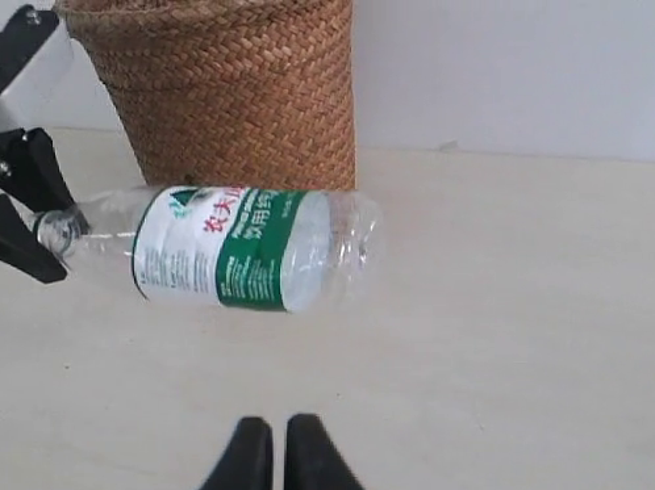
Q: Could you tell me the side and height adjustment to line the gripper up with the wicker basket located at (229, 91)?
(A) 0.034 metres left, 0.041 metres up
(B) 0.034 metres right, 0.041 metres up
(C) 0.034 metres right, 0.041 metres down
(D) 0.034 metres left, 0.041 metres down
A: (A) 0.034 metres left, 0.041 metres up
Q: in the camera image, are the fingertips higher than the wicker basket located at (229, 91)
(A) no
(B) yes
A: (A) no
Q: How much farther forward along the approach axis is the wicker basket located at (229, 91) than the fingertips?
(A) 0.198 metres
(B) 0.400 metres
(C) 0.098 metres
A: (B) 0.400 metres
